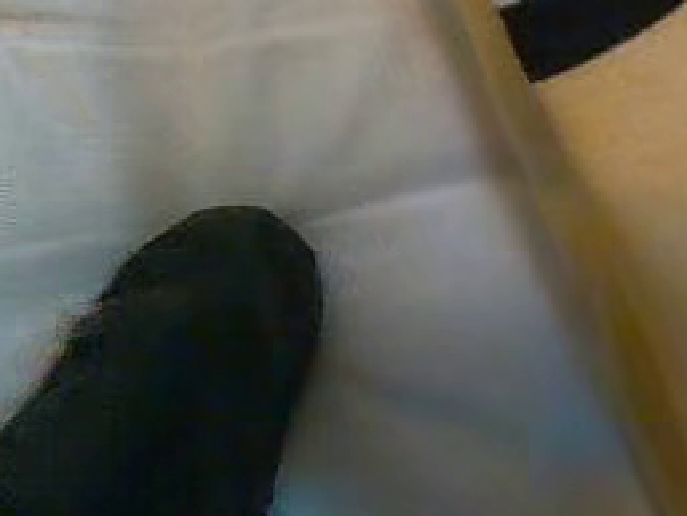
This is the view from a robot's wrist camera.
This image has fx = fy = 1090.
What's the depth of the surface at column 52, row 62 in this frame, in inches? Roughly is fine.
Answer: 4 in.
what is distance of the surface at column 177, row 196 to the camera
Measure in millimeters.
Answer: 100 mm.
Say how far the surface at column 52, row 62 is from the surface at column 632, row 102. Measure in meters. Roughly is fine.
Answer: 0.05 m.
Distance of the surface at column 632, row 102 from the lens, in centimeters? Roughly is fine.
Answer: 8 cm.
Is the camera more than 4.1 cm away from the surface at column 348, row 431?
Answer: Yes.
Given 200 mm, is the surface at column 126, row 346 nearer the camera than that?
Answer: Yes.
